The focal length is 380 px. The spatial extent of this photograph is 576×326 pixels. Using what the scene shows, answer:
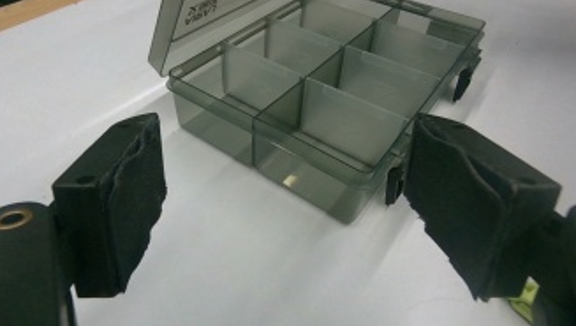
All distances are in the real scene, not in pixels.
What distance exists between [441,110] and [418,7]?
91 mm

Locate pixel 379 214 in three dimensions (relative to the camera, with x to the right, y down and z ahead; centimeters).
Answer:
(4.9, 2.7, 20.9)

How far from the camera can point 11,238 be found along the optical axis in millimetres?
61

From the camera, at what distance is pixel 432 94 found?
21.7 cm

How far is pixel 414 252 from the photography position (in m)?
0.194

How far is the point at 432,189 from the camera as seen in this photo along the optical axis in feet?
0.321

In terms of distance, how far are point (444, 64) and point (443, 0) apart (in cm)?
19.9

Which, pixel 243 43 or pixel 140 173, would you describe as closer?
pixel 140 173

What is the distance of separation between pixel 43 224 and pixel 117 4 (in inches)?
14.56

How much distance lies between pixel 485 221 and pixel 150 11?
36.6 centimetres

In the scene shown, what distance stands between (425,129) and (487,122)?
202mm

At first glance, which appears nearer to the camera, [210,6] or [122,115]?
[210,6]

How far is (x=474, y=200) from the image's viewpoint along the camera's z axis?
0.275 feet

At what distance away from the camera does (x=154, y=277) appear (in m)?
0.172

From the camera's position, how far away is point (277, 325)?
0.163 meters

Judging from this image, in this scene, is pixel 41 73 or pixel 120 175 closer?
pixel 120 175

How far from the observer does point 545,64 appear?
0.338m

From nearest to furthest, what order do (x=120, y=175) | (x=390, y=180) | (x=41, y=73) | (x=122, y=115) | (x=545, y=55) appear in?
1. (x=120, y=175)
2. (x=390, y=180)
3. (x=122, y=115)
4. (x=41, y=73)
5. (x=545, y=55)

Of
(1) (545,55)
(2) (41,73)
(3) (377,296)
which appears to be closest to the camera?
(3) (377,296)

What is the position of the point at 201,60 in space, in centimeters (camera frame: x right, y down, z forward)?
(-5.4, -6.3, 23.3)

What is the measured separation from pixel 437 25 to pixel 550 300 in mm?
278

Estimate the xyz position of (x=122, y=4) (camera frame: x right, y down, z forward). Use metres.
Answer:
(-0.166, -0.159, 0.368)

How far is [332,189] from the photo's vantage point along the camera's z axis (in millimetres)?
193
